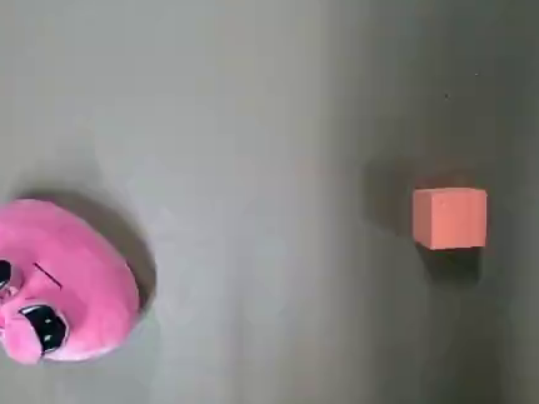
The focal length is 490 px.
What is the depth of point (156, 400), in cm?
63.3
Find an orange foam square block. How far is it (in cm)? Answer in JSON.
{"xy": [448, 213], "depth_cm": 51.8}
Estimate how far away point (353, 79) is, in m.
0.544
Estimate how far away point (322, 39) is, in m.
0.534
